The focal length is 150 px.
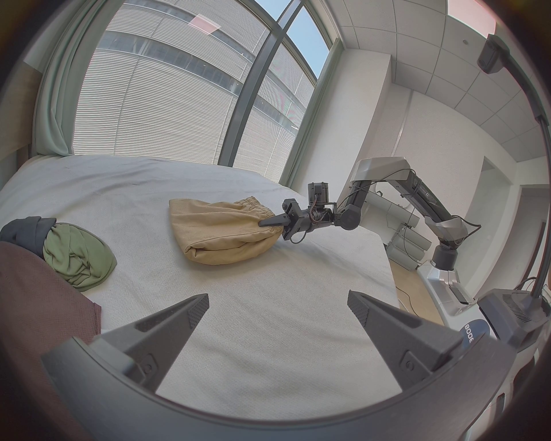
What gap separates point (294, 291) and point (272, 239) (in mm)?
120

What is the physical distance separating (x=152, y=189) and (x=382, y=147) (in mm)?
2896

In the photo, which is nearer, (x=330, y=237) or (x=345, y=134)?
(x=330, y=237)

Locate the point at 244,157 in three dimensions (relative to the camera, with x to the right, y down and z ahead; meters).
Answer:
(-0.348, -0.712, 1.572)

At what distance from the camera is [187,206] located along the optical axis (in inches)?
13.18

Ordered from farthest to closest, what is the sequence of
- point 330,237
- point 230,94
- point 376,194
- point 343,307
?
point 376,194 > point 230,94 > point 330,237 > point 343,307

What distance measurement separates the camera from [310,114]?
67.71 inches

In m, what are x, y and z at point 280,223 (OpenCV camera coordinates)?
(0.011, 0.006, 0.344)

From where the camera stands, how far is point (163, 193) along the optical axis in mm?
406

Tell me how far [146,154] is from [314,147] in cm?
198.2

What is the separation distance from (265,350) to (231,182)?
0.81 m

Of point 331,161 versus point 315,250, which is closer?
point 315,250

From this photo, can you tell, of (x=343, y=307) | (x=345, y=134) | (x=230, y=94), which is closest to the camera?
(x=343, y=307)

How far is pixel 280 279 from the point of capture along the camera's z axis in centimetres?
28.4

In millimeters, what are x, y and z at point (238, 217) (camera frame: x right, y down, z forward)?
(-82, -6, 328)

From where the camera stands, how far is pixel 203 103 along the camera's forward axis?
971 mm

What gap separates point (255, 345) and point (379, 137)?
2.93m

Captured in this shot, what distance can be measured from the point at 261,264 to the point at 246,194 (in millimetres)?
482

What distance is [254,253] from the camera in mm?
295

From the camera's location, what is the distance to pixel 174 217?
276 mm

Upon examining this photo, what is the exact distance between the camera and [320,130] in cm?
187.0

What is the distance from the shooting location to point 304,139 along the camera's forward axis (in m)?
1.90

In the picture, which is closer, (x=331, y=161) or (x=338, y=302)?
(x=338, y=302)
